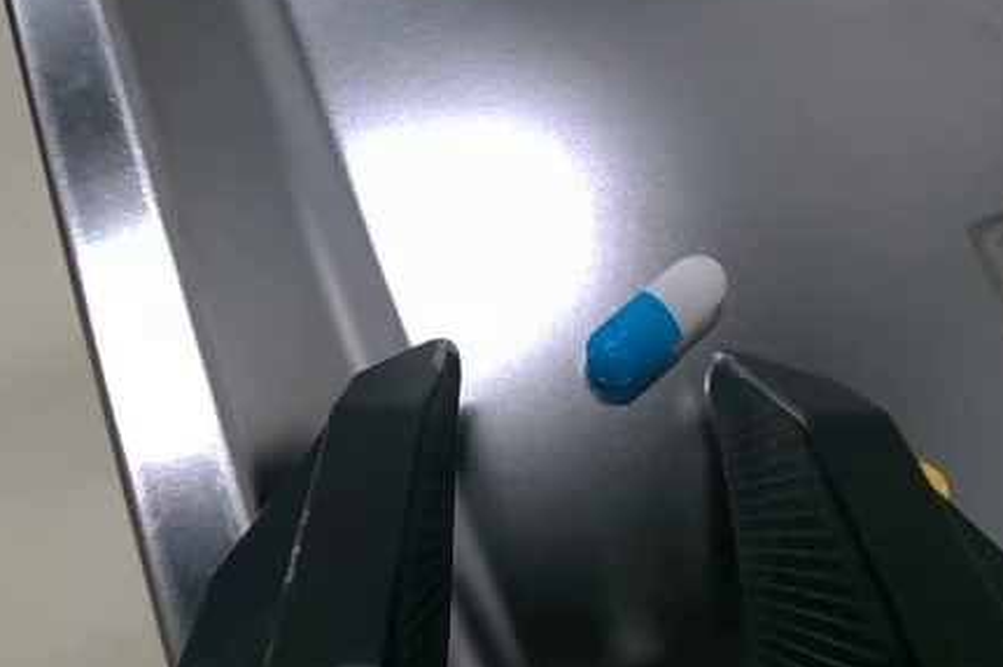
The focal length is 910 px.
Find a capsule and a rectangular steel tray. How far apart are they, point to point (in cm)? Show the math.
Capsule: pixel (633, 348), depth ~ 10.9 cm
Rectangular steel tray: pixel (425, 40), depth ~ 12.9 cm
Gap across the image ~ 5.1 cm
Depth gap = 12.9 - 10.9 = 2.0 cm
Distance = sqrt(gap across the image**2 + depth gap**2) = sqrt(5.1**2 + 2.0**2) = 5.5 cm
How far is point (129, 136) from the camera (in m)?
0.098
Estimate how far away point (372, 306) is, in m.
0.114
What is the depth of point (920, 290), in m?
0.117
